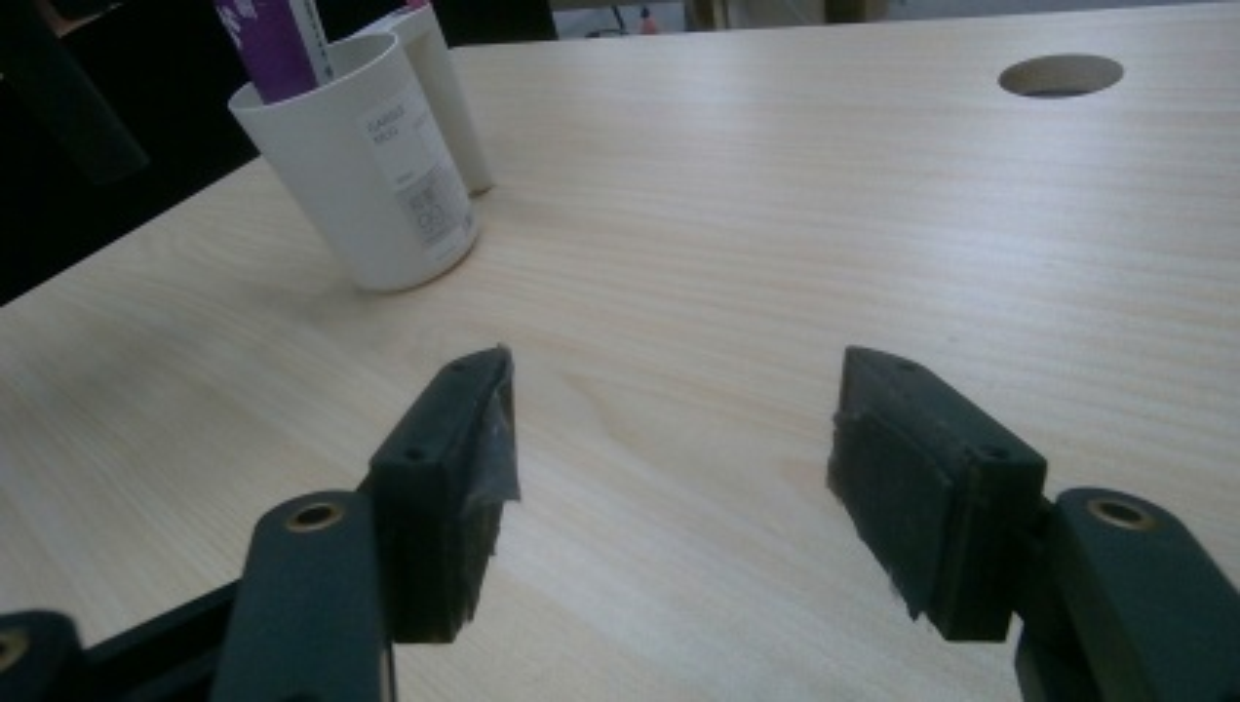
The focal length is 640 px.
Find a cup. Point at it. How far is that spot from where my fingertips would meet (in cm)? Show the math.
Where the fingertips would meet: pixel (669, 387), depth ≈ 11.2 cm
Cup: pixel (346, 138), depth ≈ 25.3 cm
Ahead = object depth - fingertip depth = 25.3 - 11.2 = 14.1 cm
Right of the fingertips ≈ -11.7 cm
Down from the fingertips ≈ -9.1 cm
Straight-line distance = sqrt(ahead^2 + right^2 + down^2) = sqrt(14.1^2 + (-11.7)^2 + (-9.1)^2) = 20.5 cm
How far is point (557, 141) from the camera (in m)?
0.390
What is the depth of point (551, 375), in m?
0.236
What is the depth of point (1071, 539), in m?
0.063
